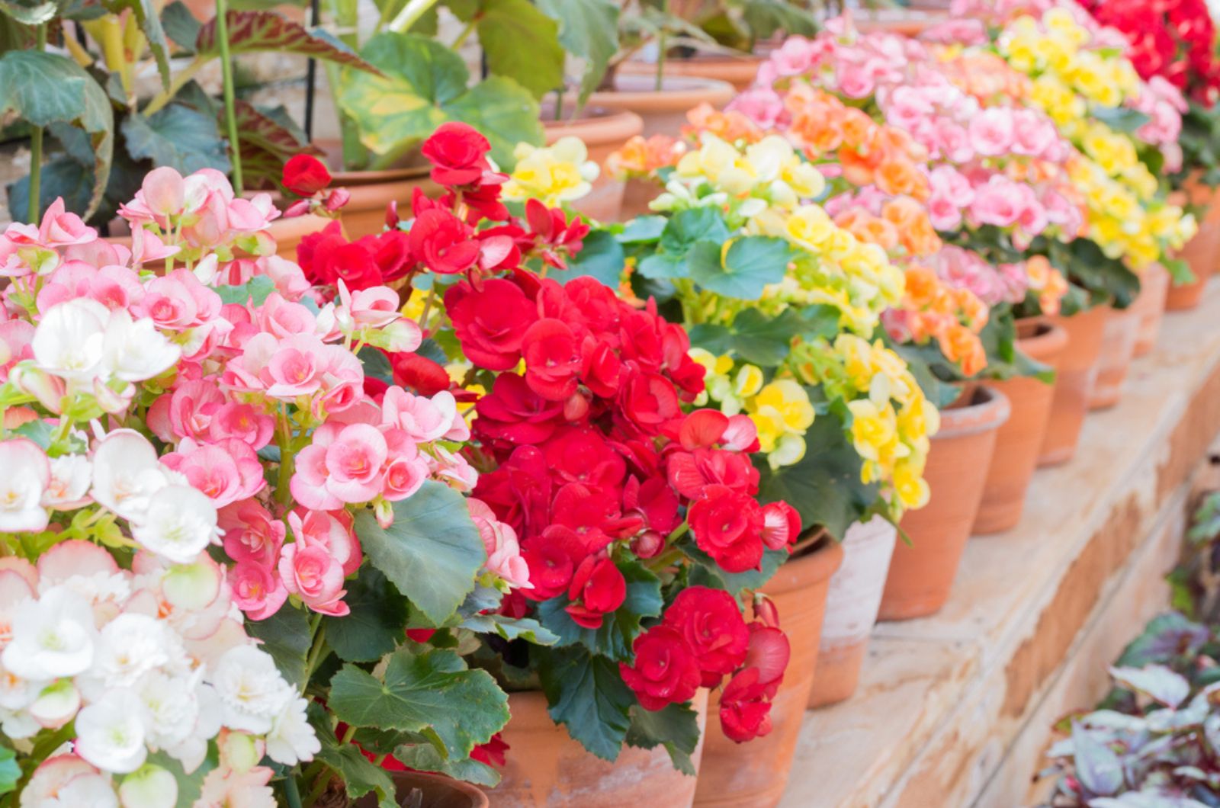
From where the picture was taken, point (821, 378) is about 129.6 centimeters away.
From where the picture was taken, the dark green leaf at (424, 700) is about 91.4 centimeters away.
From where the picture was taken, point (1162, 643) is about 204.1 centimeters away.
From where the picture was taken, the red bloom cluster at (709, 659) is about 102.3 centimeters away.
From where the picture was taken, the pink begonia flower at (499, 546) is about 93.2 centimeters away.
From where the picture was taken, the terracotta pot at (945, 509) is about 157.8 centimeters away.
Checking point (814, 343) against point (444, 504), the one with less depth is point (444, 504).
A string stretched from the dark green leaf at (424, 700) to the pink begonia flower at (499, 546) would measure 7.7 centimeters.
